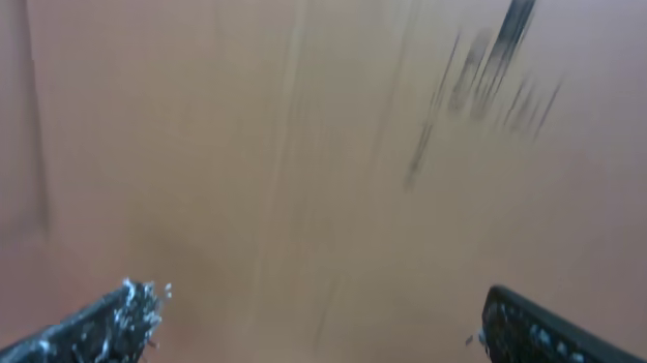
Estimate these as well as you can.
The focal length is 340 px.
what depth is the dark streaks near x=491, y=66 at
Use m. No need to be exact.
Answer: 0.33 m
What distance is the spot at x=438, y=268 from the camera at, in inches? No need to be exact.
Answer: 16 in
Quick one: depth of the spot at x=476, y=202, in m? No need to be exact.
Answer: 0.37 m
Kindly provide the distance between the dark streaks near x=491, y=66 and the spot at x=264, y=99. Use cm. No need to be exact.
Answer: 29 cm
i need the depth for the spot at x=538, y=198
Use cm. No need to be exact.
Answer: 34 cm
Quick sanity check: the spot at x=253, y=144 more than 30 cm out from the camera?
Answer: Yes
